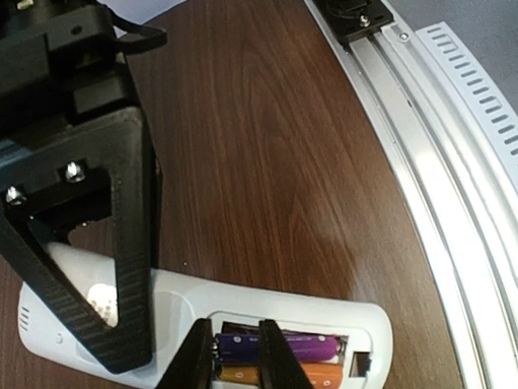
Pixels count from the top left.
Looking at a see-through print of this image from behind, is the purple-blue battery at x=235, y=348 to the left or right of the orange battery at x=325, y=375?
Answer: Right.
Which side of the orange battery at x=325, y=375, right or left from the camera's view, can a gripper come in from sideways with no risk of bumping the purple-blue battery at x=235, y=348?
Answer: Right.
